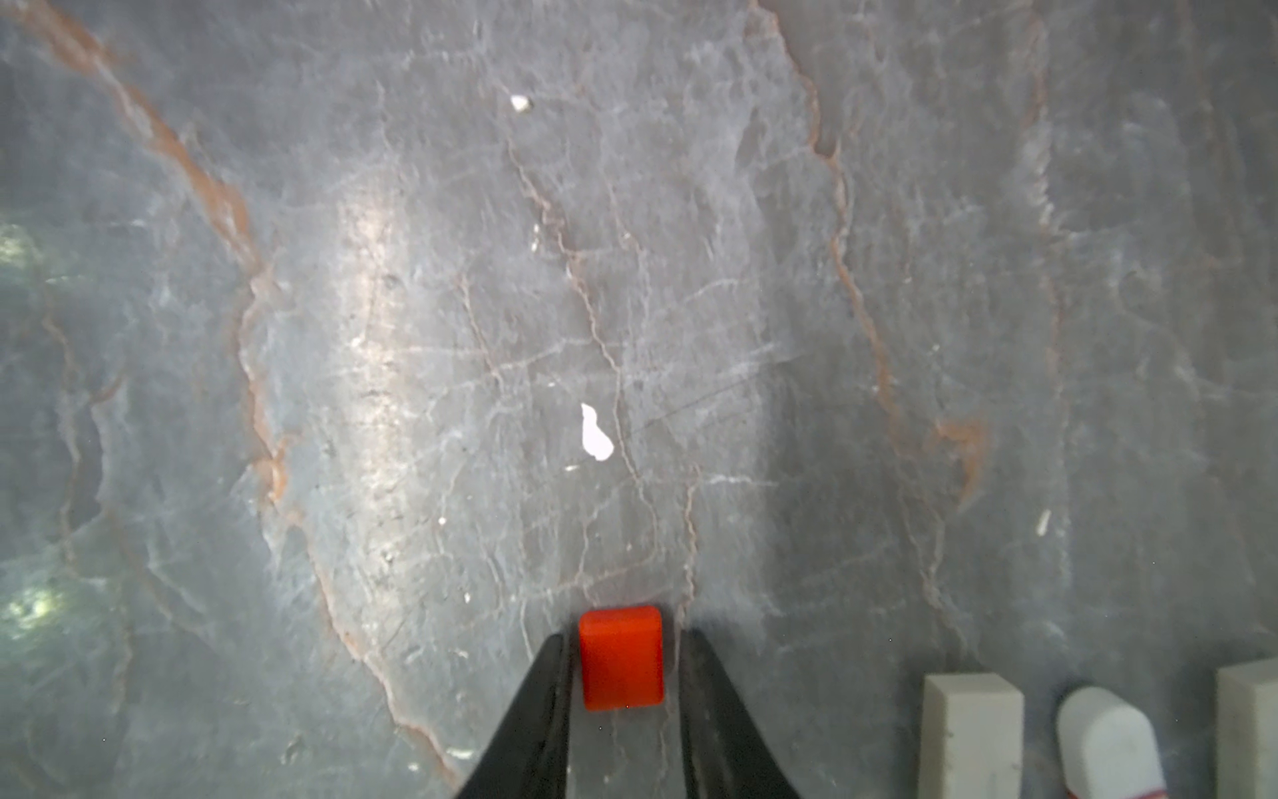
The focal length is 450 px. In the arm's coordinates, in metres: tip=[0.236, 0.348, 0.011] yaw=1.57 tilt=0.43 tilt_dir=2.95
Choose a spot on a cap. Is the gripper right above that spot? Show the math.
Cap: pixel (621, 656)
Going straight down, the gripper lands at: (629, 652)
Error right in the image ≈ -0.002 m
Error up in the image ≈ 0.001 m
Image right, in the arm's axes = (cos(yaw), sin(yaw)) = (cos(1.57), sin(1.57)) = (0.001, 1.000)
Image up, in the arm's axes = (-sin(yaw), cos(yaw)) = (-1.000, 0.001)
Move = error right × image right + error up × image up = -0.002 × (0.001, 1.000) + 0.001 × (-1.000, 0.001) = (-0.001, -0.002) m
Target = tip + move = (0.236, 0.348) + (-0.001, -0.002) = (0.235, 0.346) m
Length of the move = √((-0.001)² + (-0.002)²) = 0.002 m
Lined up (within 0.02 m)? 0.002 < 0.02, so yes
